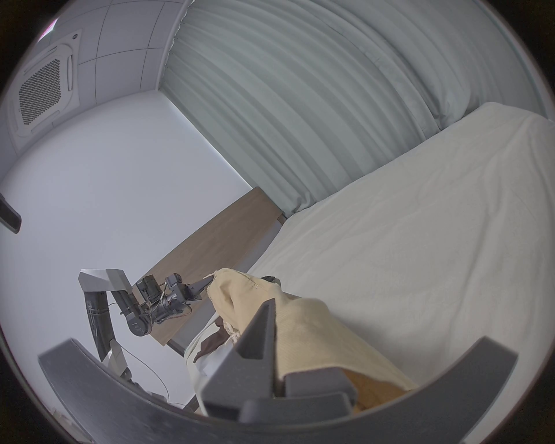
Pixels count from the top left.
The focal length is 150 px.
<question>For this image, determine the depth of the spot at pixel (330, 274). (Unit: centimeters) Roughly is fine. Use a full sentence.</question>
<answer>In camera coordinates, the spot at pixel (330, 274) has a depth of 46 cm.</answer>
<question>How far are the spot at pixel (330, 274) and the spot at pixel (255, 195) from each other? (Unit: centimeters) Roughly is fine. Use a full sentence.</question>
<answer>The real-world distance between the spot at pixel (330, 274) and the spot at pixel (255, 195) is approximately 118 cm.</answer>
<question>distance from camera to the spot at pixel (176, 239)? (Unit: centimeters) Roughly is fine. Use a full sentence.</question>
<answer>The z-distance from the camera to the spot at pixel (176, 239) is 99 cm.</answer>
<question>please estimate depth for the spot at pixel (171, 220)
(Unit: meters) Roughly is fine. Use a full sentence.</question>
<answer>The z-distance from the camera to the spot at pixel (171, 220) is 1.02 m.</answer>
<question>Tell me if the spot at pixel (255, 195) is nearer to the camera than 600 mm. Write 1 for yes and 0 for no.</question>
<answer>0</answer>
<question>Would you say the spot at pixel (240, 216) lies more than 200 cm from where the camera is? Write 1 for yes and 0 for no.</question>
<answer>0</answer>
